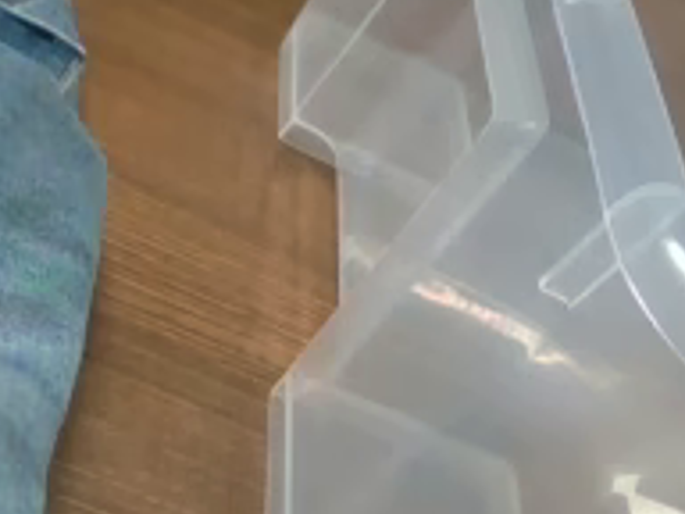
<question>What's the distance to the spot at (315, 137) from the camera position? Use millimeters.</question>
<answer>394 millimetres</answer>
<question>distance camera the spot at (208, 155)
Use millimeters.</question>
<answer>361 millimetres</answer>
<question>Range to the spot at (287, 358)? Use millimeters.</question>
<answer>327 millimetres</answer>
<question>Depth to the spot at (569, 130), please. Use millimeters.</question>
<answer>228 millimetres</answer>
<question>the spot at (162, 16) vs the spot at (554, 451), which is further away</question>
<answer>The spot at (162, 16)</answer>
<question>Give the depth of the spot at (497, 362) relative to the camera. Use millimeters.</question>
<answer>247 millimetres</answer>
